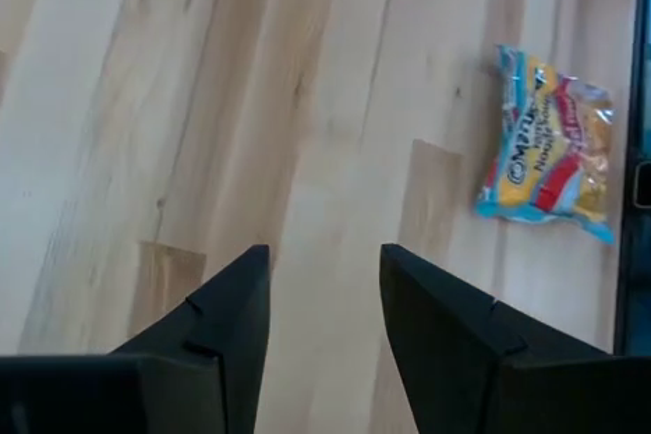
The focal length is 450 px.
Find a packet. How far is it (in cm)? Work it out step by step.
Pixel: (547, 180)
Opposite edges: (544, 220), (565, 75)
Size in pixels = √((565 − 544)² + (220 − 75)²) = 147 px
Real size ≈ 11.8 cm
Depth = focal length × real size ÷ size in pixels = 450 × 11.8 ÷ 147 = 36.1 cm
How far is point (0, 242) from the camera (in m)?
0.239
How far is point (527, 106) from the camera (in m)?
0.337
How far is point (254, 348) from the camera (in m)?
0.081
